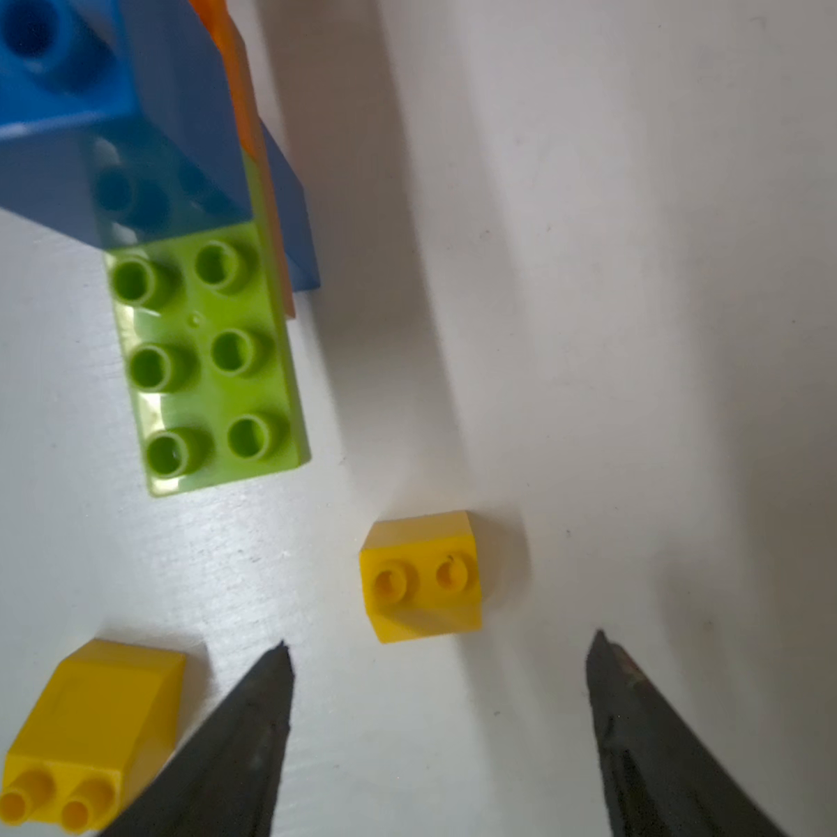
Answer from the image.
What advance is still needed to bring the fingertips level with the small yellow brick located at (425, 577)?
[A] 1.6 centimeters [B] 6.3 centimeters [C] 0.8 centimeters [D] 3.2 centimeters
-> D
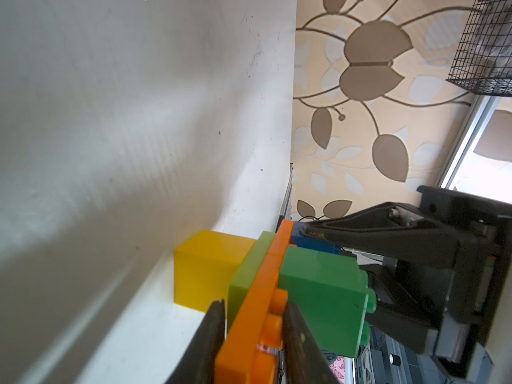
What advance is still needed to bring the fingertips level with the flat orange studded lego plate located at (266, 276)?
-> 0.6 centimeters.
